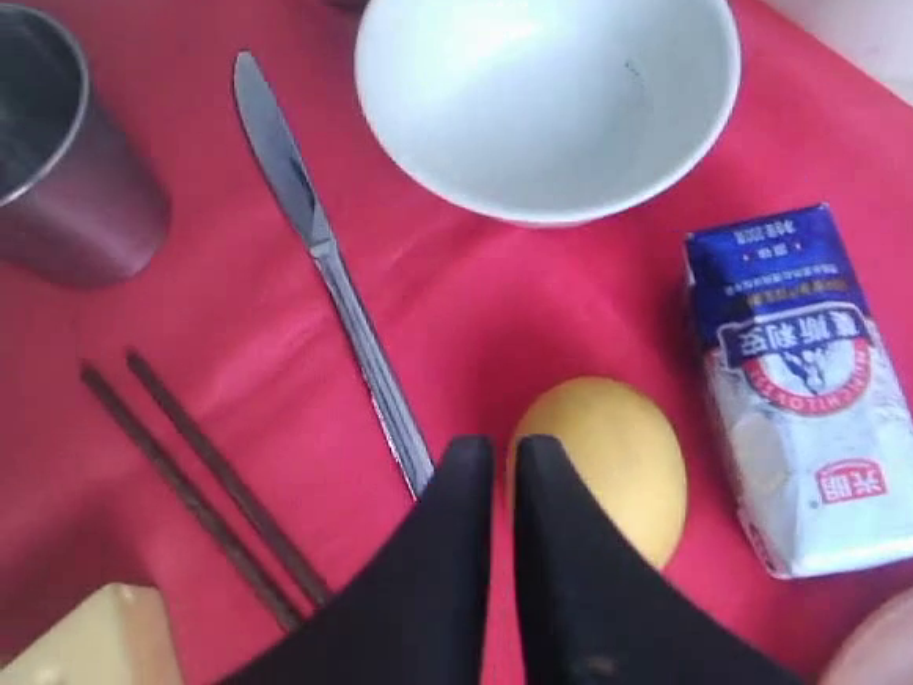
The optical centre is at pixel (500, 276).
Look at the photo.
Query: The camera defines the axes x right, y down, z forward. What's the position of the yellow lemon relative to it in cm?
Result: [3.4, 4.6, 21.7]
